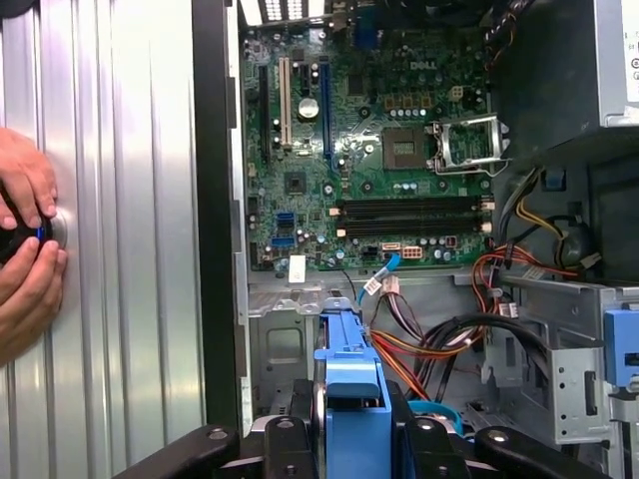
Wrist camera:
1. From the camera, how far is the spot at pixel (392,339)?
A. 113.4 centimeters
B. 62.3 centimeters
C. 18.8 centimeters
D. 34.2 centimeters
D
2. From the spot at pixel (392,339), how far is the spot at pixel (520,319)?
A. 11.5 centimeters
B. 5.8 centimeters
A
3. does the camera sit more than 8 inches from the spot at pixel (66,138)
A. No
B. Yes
B
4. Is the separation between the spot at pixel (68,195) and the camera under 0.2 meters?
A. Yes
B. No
B
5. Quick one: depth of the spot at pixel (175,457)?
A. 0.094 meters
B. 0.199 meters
A
